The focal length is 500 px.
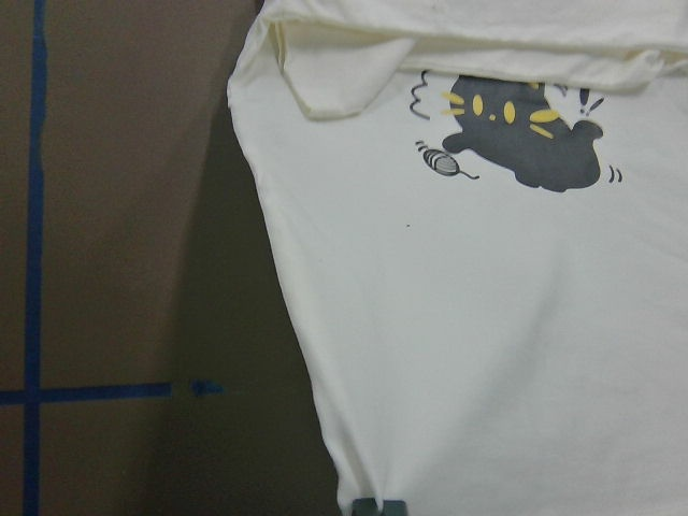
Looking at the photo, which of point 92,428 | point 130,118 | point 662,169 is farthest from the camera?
point 662,169

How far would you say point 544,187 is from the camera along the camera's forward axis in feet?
1.242

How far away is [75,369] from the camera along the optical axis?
304 millimetres

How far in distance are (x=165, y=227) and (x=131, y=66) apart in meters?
0.111

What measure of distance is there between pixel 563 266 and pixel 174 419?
0.278 meters

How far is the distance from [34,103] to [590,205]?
1.296 ft

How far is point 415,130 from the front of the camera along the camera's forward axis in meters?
0.370

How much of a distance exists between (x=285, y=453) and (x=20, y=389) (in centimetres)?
16.4

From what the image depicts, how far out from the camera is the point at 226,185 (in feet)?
1.102

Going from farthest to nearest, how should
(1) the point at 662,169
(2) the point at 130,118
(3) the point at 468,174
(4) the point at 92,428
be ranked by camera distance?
(1) the point at 662,169, (3) the point at 468,174, (2) the point at 130,118, (4) the point at 92,428

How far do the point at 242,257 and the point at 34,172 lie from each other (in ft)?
0.452

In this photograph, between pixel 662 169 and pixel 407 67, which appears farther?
pixel 662 169

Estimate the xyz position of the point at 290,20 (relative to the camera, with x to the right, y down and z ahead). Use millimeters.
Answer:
(-38, -170, 354)

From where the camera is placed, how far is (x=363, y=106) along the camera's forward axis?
1.185ft

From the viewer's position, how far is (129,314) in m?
0.314

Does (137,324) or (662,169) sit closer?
(137,324)

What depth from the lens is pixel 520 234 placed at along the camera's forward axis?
1.150ft

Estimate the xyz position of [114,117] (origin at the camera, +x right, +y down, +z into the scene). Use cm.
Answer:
(-15.0, -9.4, 32.6)

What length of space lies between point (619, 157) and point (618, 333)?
0.510 feet

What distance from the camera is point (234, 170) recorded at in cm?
33.8

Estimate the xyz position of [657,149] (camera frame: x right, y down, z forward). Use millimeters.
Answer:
(261, -93, 416)

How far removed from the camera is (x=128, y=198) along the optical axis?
32.2 cm

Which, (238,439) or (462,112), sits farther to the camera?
(462,112)
